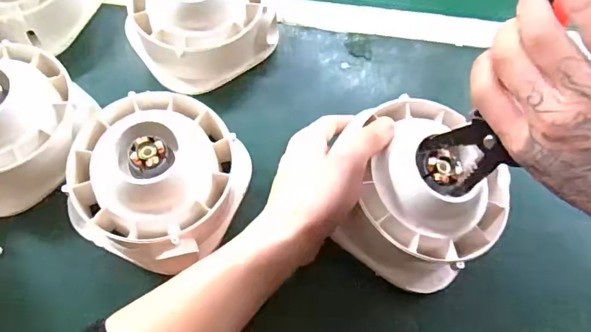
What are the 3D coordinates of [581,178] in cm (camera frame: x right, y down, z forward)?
(14.5, 0.6, 24.5)

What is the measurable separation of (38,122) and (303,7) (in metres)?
0.291

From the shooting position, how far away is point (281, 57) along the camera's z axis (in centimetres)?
46.8

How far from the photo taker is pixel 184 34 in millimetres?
407

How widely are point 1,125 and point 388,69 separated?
0.354 m

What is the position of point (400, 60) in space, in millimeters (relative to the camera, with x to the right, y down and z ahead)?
(105, -108, 473)

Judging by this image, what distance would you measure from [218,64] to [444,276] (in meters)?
0.275

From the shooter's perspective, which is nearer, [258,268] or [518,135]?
[518,135]

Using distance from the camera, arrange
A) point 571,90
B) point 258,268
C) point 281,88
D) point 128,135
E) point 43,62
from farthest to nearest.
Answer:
1. point 281,88
2. point 43,62
3. point 128,135
4. point 258,268
5. point 571,90

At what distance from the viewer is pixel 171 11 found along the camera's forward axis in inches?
16.04

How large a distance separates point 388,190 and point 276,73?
193 millimetres

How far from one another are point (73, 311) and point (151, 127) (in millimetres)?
176

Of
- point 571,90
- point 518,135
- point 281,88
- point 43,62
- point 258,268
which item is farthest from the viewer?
point 281,88

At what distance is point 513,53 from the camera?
0.858ft

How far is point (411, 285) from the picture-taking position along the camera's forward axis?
36.3cm

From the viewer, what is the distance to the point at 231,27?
0.417m

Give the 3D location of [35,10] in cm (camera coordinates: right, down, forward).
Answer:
(-24.8, -14.8, 41.1)

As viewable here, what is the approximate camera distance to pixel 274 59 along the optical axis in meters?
0.467

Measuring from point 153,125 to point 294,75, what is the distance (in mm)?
173

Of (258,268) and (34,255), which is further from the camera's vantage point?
(34,255)

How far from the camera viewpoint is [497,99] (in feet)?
0.899

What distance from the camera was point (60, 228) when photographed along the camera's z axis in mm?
374

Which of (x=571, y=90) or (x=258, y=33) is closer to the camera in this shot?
(x=571, y=90)
